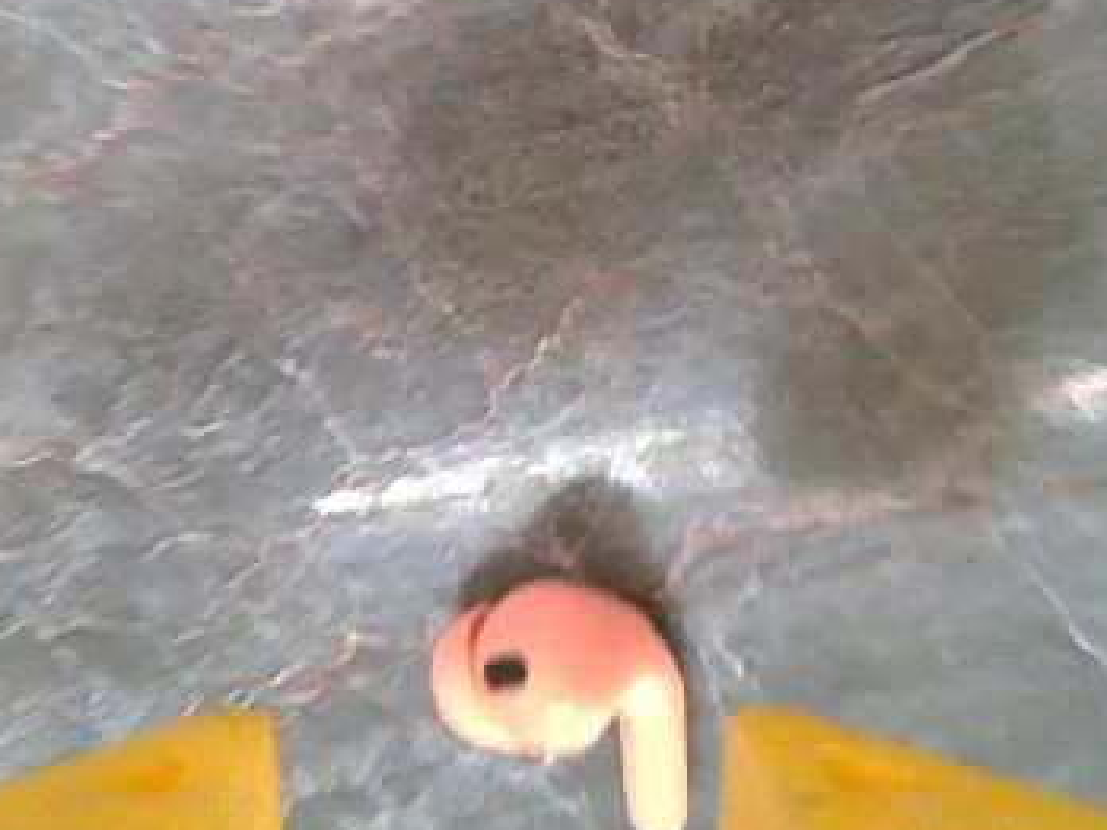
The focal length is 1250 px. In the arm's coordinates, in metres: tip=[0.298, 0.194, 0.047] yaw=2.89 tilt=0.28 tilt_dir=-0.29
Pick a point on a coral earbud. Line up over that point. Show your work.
Coral earbud: pixel (564, 659)
Going straight down, the gripper lands at: (573, 569)
Gap right in the image ≈ 0.001 m
Gap up in the image ≈ -0.006 m
Image right, in the arm's axes = (cos(yaw), sin(yaw)) = (cos(2.89), sin(2.89)) = (-0.969, 0.249)
Image up, in the arm's axes = (-sin(yaw), cos(yaw)) = (-0.249, -0.969)
Move = gap right * image right + gap up * image up = 0.001 * (-0.969, 0.249) + (-0.006) * (-0.249, -0.969) = (0.001, 0.006) m
New position = tip + move = (0.298, 0.194) + (0.001, 0.006) = (0.299, 0.200) m
Distance to move = sqrt(0.001^2 + 0.006^2) = 0.006 m
Lined up before moving (within 0.02 m)? 0.006 < 0.02, so yes
